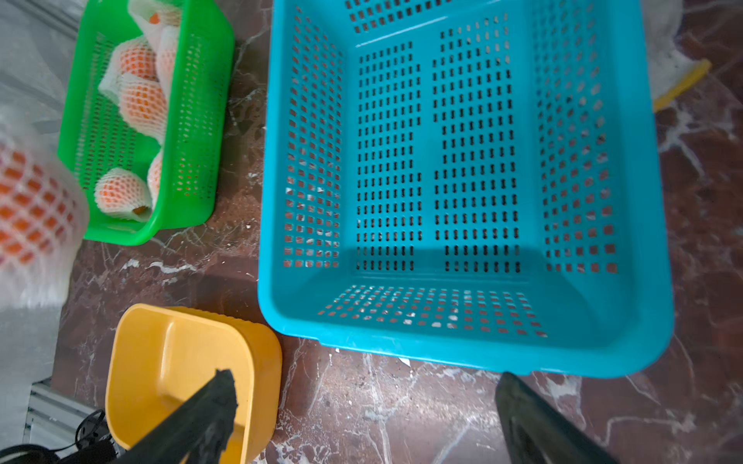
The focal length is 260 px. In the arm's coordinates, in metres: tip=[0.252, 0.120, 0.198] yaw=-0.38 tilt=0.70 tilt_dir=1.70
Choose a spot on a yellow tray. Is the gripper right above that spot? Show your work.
Yellow tray: pixel (171, 345)
Spot straight below the gripper: (411, 333)
Gap right in the image: about -0.387 m
Gap up in the image: about -0.071 m
Image right, in the arm's axes = (cos(yaw), sin(yaw)) = (cos(-0.38), sin(-0.38)) = (0.929, -0.371)
Image up, in the arm's axes = (-sin(yaw), cos(yaw)) = (0.371, 0.929)
Move = gap right * image right + gap up * image up = -0.387 * (0.929, -0.371) + (-0.071) * (0.371, 0.929) = (-0.386, 0.078) m
Goal = tip + move = (0.252, 0.120) + (-0.386, 0.078) = (-0.134, 0.198) m
Distance to move = sqrt((-0.386)^2 + 0.078^2) = 0.394 m
Lined up (within 0.02 m)? 0.394 >= 0.02, so no
